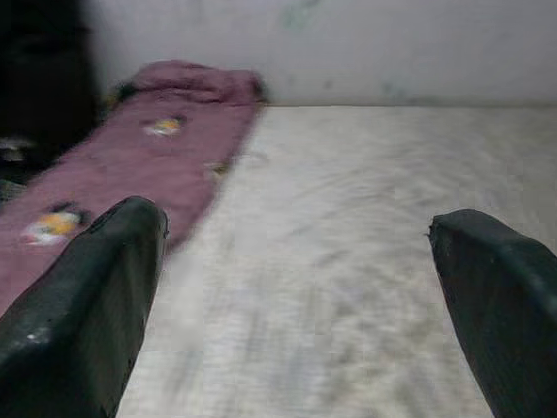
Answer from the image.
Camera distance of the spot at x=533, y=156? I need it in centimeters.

About 97.7 centimeters

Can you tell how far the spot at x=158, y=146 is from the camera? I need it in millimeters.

About 1052 millimeters

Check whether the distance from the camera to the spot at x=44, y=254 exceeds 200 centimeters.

No

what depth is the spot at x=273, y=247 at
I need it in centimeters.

About 73.5 centimeters

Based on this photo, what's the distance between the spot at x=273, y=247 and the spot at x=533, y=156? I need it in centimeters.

About 68.7 centimeters

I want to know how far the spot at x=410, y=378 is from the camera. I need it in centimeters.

About 50.9 centimeters

